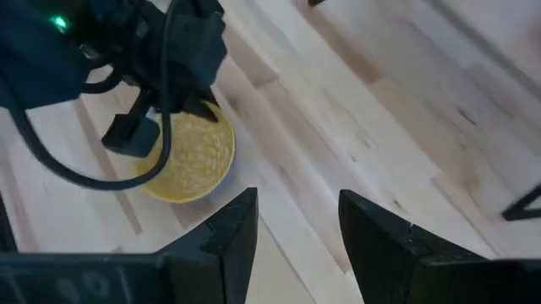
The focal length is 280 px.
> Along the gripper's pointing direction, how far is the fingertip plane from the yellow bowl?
9.2 inches
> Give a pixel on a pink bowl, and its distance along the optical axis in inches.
I don't see a pink bowl.
